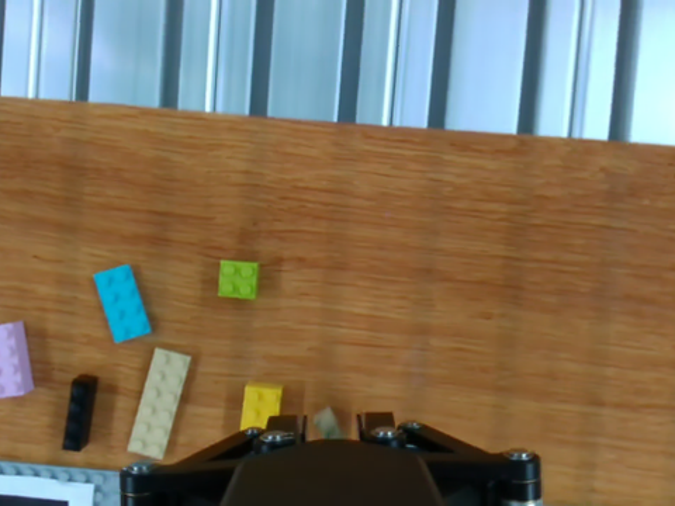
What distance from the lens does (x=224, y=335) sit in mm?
286

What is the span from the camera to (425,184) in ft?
0.93

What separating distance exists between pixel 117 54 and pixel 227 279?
112 mm

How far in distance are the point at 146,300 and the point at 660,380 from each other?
232 millimetres

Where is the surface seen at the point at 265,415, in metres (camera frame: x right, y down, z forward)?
(-0.032, 0.071, 0.276)

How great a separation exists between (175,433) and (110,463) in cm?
3.3

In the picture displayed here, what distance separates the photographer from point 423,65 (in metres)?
0.28

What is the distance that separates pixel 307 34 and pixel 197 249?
10.7cm

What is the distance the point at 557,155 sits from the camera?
281mm

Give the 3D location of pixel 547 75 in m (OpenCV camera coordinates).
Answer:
(0.093, -0.078, 0.282)

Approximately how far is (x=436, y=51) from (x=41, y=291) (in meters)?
0.21

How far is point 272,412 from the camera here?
0.28 meters

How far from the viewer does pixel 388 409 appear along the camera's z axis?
286 mm

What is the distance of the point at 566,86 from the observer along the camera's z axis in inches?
11.11

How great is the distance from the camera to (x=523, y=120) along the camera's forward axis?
28.3 centimetres

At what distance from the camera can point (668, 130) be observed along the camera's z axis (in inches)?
11.10

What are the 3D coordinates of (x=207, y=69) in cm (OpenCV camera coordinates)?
(-5.8, -8.2, 28.4)

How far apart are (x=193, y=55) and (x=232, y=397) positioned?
15.4 centimetres
